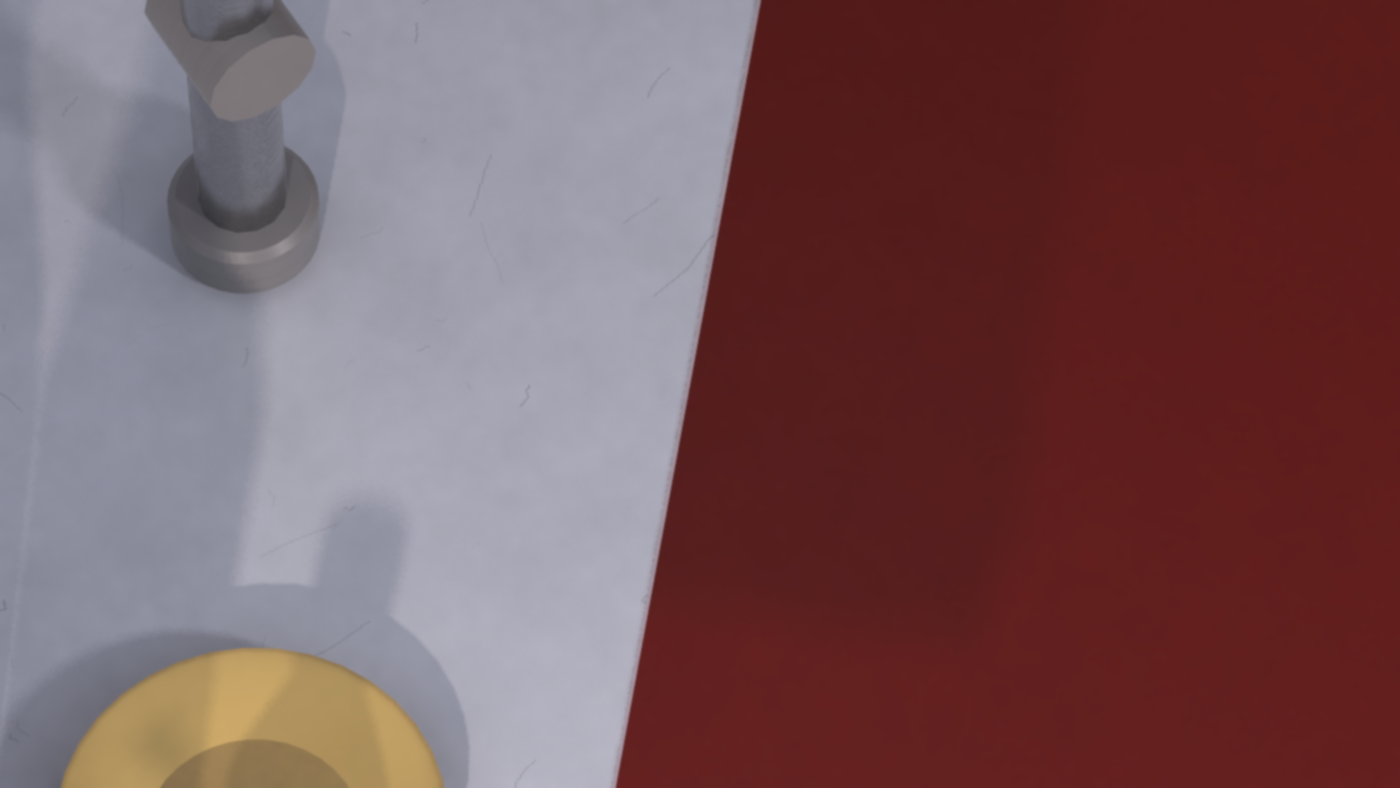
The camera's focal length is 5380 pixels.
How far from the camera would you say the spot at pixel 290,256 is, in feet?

8.4 ft

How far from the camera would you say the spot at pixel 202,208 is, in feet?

8.4 ft

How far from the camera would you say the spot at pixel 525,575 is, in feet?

8.3 ft

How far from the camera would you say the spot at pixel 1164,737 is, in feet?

11.2 ft

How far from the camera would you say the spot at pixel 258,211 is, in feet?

8.4 ft

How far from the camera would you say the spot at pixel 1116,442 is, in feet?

11.5 ft

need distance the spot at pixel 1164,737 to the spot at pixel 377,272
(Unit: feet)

3.2 ft

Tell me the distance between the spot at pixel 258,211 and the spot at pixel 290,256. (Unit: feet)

0.1 ft

